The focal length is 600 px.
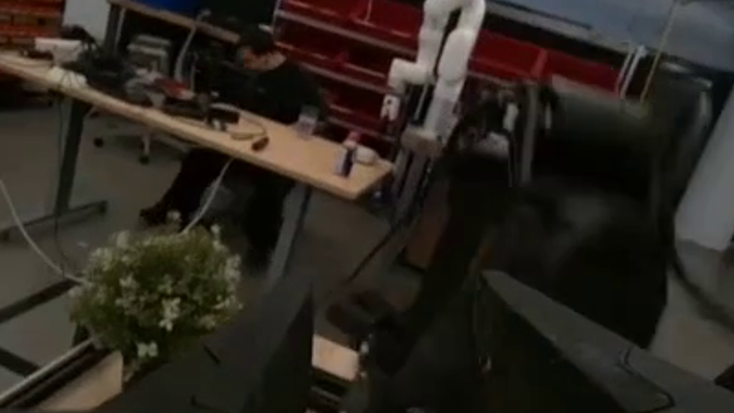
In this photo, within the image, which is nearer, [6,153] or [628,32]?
[6,153]

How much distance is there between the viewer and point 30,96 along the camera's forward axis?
4.854m

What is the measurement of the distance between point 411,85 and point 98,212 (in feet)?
6.371

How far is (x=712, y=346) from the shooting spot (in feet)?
13.219

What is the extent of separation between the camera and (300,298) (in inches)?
3.62

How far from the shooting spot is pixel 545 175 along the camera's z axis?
1.096 ft

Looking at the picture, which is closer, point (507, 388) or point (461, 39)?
point (507, 388)

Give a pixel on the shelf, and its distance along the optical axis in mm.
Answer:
(333, 55), 4876 mm

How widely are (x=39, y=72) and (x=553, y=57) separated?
3699 millimetres

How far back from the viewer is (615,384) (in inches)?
2.65

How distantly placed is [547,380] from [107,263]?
2.048 feet

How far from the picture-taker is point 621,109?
34.7 cm

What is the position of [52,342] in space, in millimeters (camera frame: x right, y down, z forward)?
(-1145, 494, 2120)

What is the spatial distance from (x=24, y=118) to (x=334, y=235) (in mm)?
2660

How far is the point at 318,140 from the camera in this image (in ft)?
9.397

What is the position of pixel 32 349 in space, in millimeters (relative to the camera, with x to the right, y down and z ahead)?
(-1181, 504, 2051)

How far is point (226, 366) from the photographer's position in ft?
0.225
